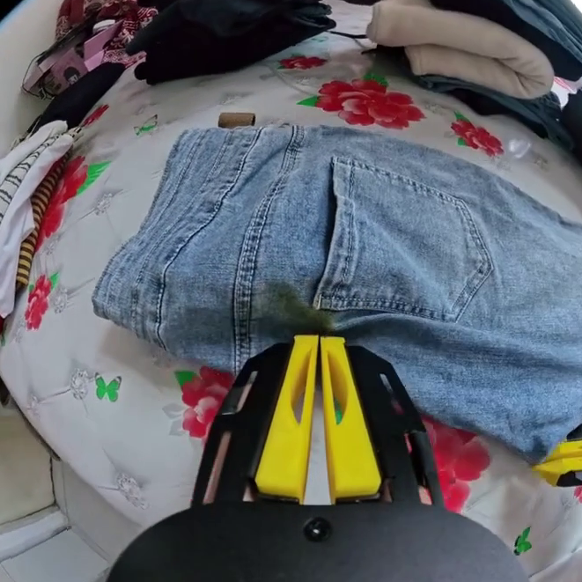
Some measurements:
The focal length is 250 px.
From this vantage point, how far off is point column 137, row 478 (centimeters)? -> Maybe 19.0 centimeters.
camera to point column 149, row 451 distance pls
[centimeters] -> Close to 20.0 centimeters.
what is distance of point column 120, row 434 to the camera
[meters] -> The depth is 0.209 meters.
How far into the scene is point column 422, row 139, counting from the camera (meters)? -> Around 0.293 meters.
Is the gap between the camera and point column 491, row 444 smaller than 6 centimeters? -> No.
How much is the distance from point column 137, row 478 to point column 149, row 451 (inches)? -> About 1.6 inches, straight-line.
